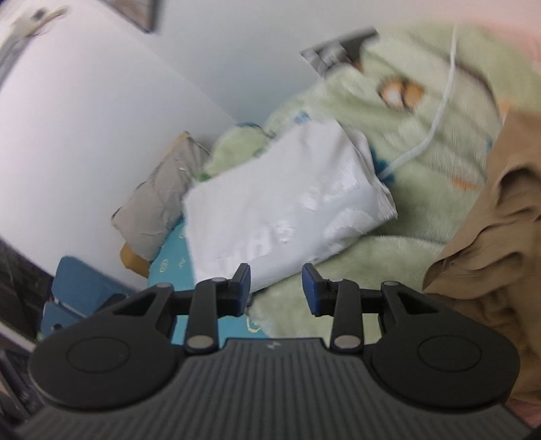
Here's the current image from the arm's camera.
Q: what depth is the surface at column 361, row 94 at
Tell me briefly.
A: Looks like 28.5cm.
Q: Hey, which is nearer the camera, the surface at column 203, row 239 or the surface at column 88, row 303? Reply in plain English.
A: The surface at column 203, row 239, by the look of it.
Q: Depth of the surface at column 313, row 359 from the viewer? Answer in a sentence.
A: That's 5.1cm.
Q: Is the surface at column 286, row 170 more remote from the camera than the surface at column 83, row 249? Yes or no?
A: No
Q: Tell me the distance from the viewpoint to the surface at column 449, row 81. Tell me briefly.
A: 19.2cm.
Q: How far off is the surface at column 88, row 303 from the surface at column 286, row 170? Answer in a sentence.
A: That's roughly 167.3cm.
